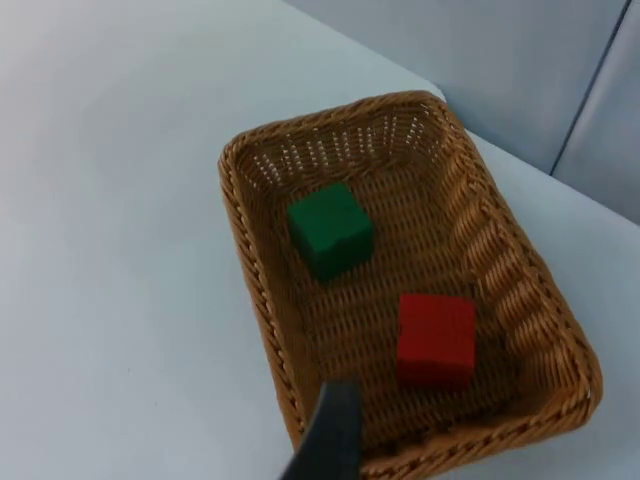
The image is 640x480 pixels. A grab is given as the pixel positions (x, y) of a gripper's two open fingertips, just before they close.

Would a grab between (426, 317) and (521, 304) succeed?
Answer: No

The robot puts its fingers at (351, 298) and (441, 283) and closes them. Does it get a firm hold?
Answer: No

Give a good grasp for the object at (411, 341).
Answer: [[379, 341], [483, 350]]

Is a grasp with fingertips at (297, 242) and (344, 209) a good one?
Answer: No

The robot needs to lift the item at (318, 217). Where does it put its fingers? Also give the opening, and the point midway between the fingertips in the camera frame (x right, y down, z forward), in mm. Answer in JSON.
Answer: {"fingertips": [[277, 259], [372, 203]], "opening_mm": 89, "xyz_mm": [6, -21, 478]}

